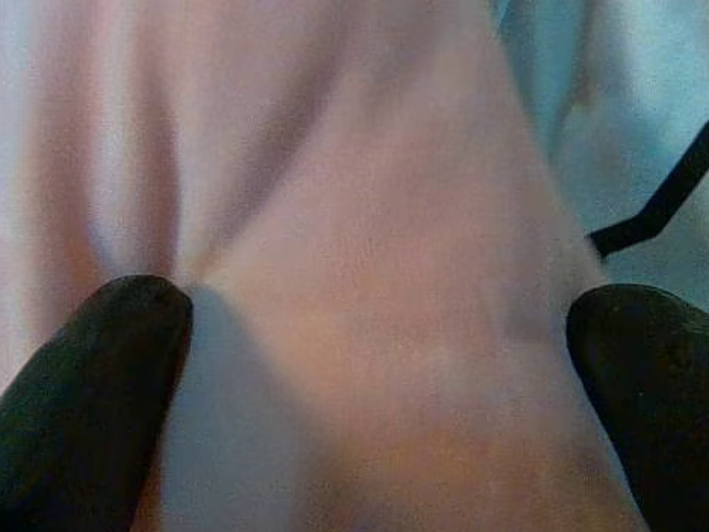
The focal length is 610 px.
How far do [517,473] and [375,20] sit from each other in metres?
0.072

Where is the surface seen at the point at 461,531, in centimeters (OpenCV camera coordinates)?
(1.4, 3.5, 8.3)

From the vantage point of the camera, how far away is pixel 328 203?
0.317 ft

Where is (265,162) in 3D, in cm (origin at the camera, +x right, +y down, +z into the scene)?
(-1.4, -1.7, 9.9)

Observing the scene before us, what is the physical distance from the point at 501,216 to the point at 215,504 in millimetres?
59

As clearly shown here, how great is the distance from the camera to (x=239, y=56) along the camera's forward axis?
99 mm

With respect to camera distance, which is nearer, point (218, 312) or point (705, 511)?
point (705, 511)

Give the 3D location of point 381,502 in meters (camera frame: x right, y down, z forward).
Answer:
(0.004, 0.032, 0.083)

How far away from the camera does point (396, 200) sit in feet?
0.314

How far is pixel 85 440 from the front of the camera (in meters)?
0.065

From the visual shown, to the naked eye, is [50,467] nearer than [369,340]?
Yes

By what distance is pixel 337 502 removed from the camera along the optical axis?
0.275ft

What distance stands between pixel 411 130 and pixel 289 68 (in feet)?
0.072

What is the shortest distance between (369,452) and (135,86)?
71 mm

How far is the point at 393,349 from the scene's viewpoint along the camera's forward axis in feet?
0.295

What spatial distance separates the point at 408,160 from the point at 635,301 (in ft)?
0.126

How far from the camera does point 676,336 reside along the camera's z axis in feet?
0.262

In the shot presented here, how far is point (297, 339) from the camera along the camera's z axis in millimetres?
93

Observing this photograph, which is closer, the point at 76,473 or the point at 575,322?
the point at 76,473

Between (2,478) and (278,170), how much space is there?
0.193ft

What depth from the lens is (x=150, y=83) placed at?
0.103 meters
